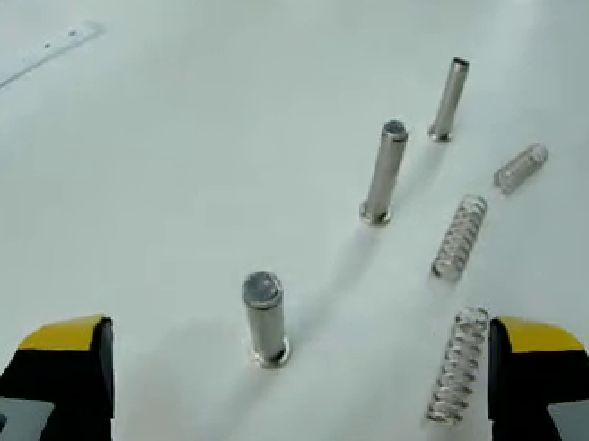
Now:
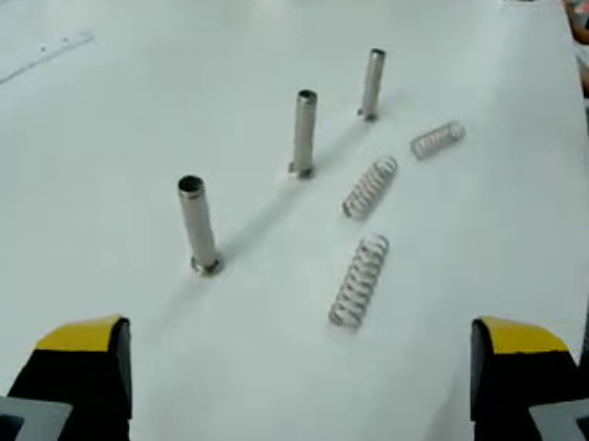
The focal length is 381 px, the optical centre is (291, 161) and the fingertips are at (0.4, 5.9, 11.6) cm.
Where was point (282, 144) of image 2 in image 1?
[343, 167]
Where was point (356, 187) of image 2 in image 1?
[445, 240]
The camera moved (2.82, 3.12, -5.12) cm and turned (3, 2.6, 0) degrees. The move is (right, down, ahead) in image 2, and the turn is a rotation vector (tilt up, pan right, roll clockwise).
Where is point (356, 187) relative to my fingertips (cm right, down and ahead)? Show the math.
Same point in image 1: (445, 240)
Lens distortion: large, but it has little effect on this depth
With the camera's turn undone = (445, 240) rotated by (-3, -2.6, 0) degrees = (427, 260)
Parallax in y = 260 − 187 = 73 px
Pixels from centre = 260 − 161 = 99 px
Depth = (focal length × move down − pixels from centre × move ahead) ÷ parallax = (381 × 3.12 − 99 × (-5.12)) ÷ 73 = (1188.72 − (-506.88)) ÷ 73 = 1695.6 ÷ 73 = 23.2 cm
Right of the camera = (x − centre x) × depth ÷ focal length = (356 − 291) × 23.2 ÷ 381 = 4.0 cm
Down from the camera = (y − centre y) × depth ÷ focal length = (187 − 161) × 23.2 ÷ 381 = 1.6 cm
Offset = (right, down, depth) − fingertips = (4.0, 1.6, 23.2) − (0.4, 5.9, 11.6) = (3.6, -4.3, 11.6) cm
Would closing now pinch that exact spot? no
